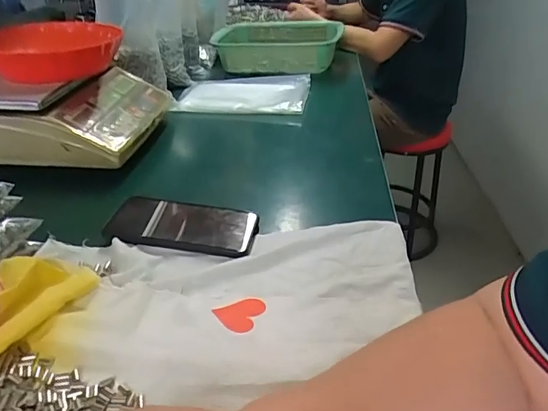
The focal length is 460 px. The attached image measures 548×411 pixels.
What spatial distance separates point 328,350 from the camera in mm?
380

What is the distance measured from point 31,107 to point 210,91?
0.370 meters

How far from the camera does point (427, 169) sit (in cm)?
157.1

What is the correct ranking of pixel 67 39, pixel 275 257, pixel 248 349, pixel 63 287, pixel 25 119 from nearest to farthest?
pixel 248 349 < pixel 63 287 < pixel 275 257 < pixel 25 119 < pixel 67 39

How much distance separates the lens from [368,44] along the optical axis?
1137 millimetres

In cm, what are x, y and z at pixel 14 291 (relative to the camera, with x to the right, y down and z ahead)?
(-21.9, 7.3, 39.0)

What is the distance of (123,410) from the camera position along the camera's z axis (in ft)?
1.085

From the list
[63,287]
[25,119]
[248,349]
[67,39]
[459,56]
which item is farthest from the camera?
[459,56]

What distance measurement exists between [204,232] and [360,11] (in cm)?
118.9

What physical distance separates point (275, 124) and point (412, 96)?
770 millimetres

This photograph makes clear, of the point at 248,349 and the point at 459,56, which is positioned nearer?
the point at 248,349

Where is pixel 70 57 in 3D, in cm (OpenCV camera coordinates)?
(-28.9, -21.1, 65.8)

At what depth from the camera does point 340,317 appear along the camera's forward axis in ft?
1.338

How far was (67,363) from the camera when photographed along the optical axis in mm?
371

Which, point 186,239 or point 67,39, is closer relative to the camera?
point 186,239

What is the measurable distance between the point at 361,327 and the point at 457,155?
4.619 feet

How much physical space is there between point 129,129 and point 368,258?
39.9cm

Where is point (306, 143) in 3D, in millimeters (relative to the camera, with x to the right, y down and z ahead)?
(54, -102, 762)

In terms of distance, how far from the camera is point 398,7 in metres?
1.119

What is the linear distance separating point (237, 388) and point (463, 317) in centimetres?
17.2

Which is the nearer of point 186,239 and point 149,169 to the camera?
point 186,239

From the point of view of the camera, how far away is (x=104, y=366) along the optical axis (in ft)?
1.192

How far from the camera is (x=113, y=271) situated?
46.8 centimetres
